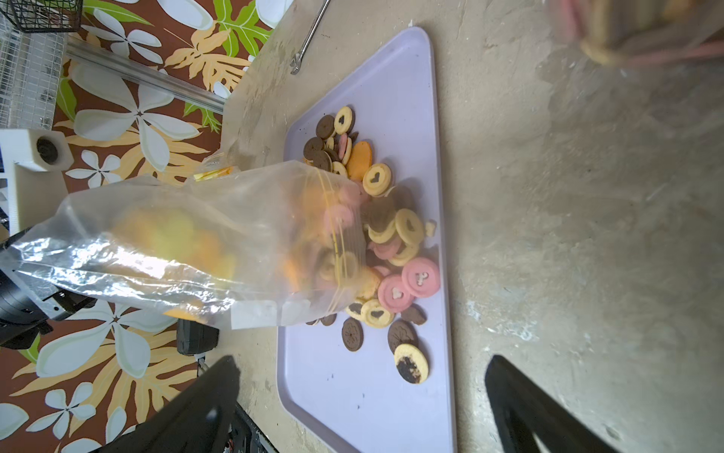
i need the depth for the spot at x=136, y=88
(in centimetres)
roughly 69 cm

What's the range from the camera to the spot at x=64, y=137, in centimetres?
roughly 59 cm

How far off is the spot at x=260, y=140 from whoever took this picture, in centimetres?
roughly 52 cm

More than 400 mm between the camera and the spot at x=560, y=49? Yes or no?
no

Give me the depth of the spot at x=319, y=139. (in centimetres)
roughly 32 cm

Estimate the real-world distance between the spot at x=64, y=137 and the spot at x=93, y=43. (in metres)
roughly 0.22 m

